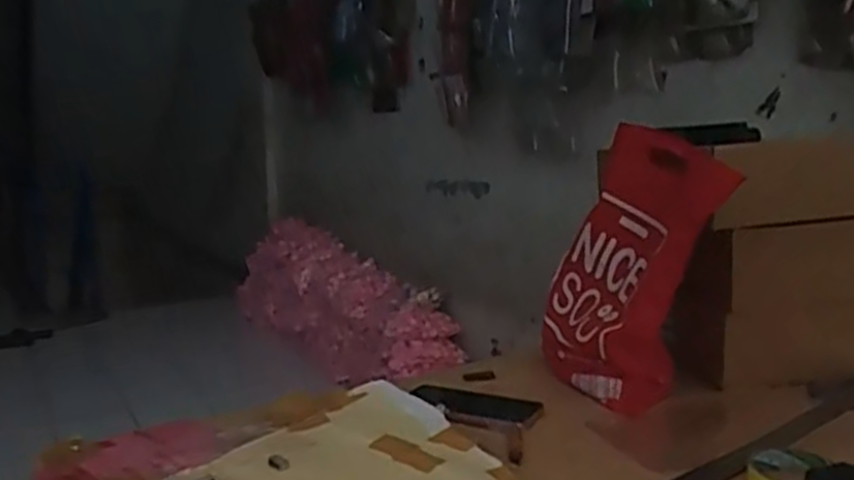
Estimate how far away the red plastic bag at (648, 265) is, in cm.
100.8
